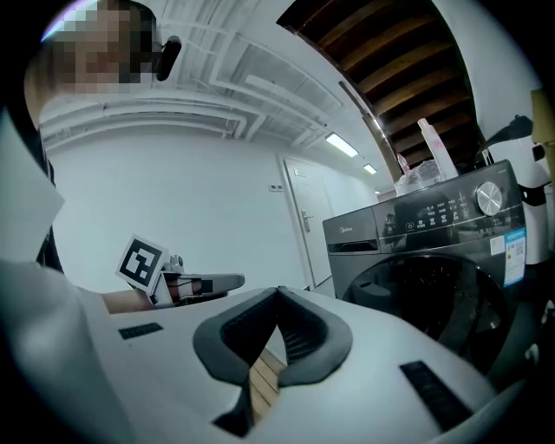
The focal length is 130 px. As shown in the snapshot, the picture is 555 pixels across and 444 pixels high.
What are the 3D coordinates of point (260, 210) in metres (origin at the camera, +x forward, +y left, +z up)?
(1.496, 0.202, 0.153)

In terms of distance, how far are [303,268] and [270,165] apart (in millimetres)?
1493

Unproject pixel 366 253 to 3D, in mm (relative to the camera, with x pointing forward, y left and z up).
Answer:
(329, -254, -87)

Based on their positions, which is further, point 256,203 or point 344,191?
point 344,191

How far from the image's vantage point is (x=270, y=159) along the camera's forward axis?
1782mm

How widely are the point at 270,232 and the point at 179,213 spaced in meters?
0.948

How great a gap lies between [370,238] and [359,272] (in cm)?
11.6

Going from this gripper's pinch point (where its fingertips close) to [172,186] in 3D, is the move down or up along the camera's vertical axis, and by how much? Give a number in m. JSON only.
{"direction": "up", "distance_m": 0.405}

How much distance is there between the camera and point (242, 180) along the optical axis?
4.733 ft

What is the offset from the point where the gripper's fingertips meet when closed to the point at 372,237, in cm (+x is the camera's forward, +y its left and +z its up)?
(20.5, -26.5, 1.6)

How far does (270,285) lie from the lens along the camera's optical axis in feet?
4.417

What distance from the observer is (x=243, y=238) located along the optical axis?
1.306 meters

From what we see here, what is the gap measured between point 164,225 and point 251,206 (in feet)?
2.874

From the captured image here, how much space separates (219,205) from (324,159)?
2563 millimetres

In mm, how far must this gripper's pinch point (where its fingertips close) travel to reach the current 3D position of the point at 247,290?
1276

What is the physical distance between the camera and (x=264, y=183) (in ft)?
5.310

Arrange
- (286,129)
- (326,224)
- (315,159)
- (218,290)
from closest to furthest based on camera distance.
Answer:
(218,290) < (326,224) < (286,129) < (315,159)

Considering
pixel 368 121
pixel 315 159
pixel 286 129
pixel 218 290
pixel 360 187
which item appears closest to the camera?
pixel 218 290

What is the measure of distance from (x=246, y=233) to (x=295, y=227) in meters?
0.689

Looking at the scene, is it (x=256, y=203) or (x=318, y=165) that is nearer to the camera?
(x=256, y=203)

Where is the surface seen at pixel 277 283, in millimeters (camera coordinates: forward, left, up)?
(1400, 1, -675)

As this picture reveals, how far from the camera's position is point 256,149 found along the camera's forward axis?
1.671 metres

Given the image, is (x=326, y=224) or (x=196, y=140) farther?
(x=196, y=140)

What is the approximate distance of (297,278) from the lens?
1.575m

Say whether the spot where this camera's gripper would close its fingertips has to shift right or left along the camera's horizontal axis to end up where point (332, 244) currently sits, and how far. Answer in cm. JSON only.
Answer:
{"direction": "right", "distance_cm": 20.2}

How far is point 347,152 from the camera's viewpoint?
7.683 ft

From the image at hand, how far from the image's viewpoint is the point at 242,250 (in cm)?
126.8
